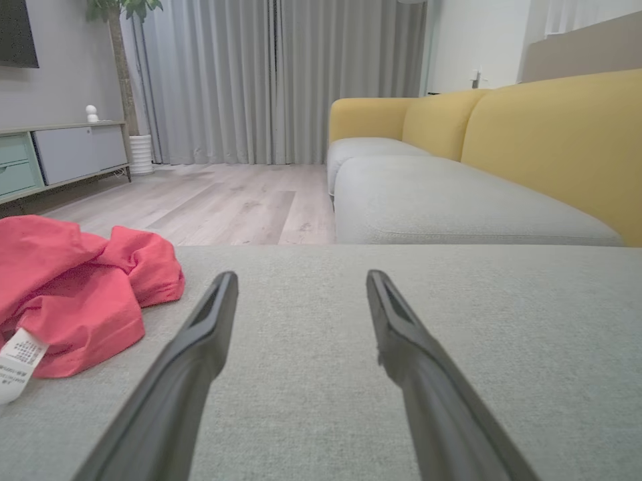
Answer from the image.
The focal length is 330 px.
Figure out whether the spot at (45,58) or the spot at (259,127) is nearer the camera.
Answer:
spot at (45,58)
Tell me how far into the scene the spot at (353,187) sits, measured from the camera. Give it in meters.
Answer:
1.08
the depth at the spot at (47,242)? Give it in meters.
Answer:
0.28
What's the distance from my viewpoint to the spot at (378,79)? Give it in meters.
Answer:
3.45
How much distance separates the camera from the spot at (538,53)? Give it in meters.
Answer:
1.59
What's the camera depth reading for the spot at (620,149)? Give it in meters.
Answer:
0.77
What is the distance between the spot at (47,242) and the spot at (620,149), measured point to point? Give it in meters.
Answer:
1.08
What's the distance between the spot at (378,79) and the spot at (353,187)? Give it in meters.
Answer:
2.83
